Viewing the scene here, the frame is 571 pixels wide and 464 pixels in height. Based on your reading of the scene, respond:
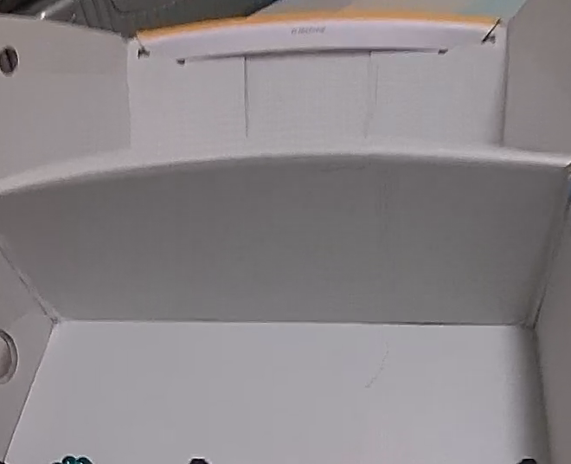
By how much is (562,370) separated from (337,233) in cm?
13.0

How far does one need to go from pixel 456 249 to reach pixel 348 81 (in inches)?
9.39

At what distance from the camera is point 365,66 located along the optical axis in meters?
0.444

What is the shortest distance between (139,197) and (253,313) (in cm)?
10.2

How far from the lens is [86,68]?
419mm

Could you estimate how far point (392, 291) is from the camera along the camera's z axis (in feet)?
0.945

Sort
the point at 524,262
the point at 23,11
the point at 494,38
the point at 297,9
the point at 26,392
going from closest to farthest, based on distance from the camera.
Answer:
the point at 524,262 < the point at 26,392 < the point at 494,38 < the point at 23,11 < the point at 297,9

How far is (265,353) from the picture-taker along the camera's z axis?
30.9 centimetres

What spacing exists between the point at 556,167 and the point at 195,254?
190mm

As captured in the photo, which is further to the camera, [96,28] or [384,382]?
[96,28]

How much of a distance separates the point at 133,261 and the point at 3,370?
0.381 ft

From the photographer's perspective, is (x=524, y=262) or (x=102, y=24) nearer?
(x=524, y=262)

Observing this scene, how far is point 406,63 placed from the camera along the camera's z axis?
43.6cm

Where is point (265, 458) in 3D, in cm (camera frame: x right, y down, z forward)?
(-1.3, 11.7, 26.0)

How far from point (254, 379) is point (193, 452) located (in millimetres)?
55

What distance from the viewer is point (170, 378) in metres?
0.308

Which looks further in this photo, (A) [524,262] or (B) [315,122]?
(B) [315,122]

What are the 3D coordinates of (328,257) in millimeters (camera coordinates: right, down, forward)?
(22, 13, 279)

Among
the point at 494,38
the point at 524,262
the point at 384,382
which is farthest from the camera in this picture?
the point at 494,38

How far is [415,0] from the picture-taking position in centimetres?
73.0

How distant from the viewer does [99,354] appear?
332mm

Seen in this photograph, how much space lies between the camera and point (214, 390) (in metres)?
0.297

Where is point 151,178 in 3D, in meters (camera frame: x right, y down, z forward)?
(-0.067, -0.028, 0.261)
